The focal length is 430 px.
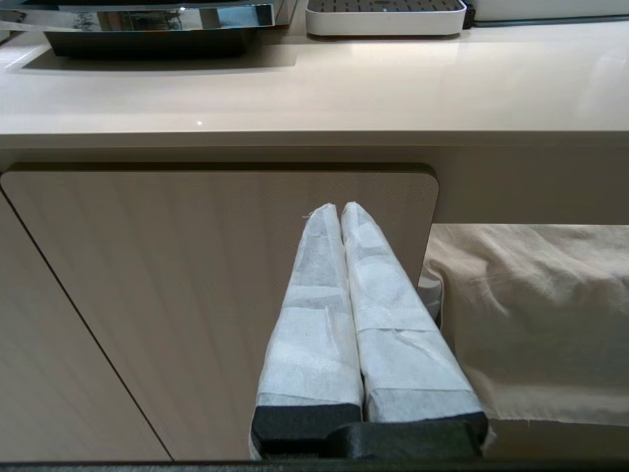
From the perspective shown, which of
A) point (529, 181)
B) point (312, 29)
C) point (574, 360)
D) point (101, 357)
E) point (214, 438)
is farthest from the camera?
point (214, 438)

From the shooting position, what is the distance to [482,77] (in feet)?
1.395

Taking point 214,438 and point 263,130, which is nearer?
point 263,130

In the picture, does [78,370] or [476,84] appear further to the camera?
[78,370]

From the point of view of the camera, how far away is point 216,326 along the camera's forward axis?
528 mm

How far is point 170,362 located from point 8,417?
0.423 m

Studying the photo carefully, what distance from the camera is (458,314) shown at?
668 mm

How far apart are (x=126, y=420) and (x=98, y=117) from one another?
0.570 meters

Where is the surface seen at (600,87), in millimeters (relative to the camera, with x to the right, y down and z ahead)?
(268, -139, 405)

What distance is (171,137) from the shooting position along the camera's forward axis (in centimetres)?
35.5

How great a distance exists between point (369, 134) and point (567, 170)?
0.584ft

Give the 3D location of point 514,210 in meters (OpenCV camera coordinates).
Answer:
(0.190, -0.024, 0.409)

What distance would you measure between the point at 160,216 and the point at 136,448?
0.621m

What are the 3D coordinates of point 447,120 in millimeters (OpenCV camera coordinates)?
(111, -97, 360)

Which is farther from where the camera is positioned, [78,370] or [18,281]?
[78,370]

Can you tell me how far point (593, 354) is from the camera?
688 millimetres

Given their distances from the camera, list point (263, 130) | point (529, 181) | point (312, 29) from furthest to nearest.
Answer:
point (312, 29) → point (529, 181) → point (263, 130)

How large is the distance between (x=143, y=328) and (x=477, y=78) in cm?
48.1

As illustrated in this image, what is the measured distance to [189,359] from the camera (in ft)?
1.908

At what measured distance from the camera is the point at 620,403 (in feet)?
2.244

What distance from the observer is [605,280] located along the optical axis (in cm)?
65.4

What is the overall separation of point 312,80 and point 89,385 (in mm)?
566

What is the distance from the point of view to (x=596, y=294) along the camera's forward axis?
65.7cm
